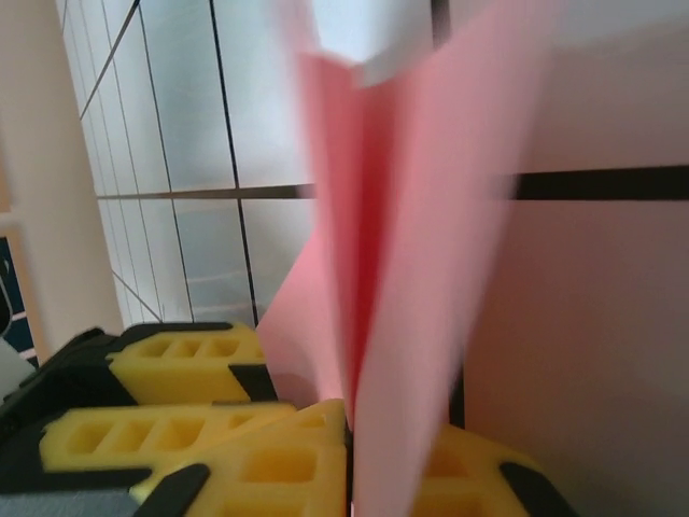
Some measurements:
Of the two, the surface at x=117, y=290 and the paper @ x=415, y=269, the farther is the surface at x=117, y=290.
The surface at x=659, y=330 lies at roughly 0.053m from the camera.
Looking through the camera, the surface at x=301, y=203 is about 0.119m away.
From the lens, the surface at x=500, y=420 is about 0.077m away.
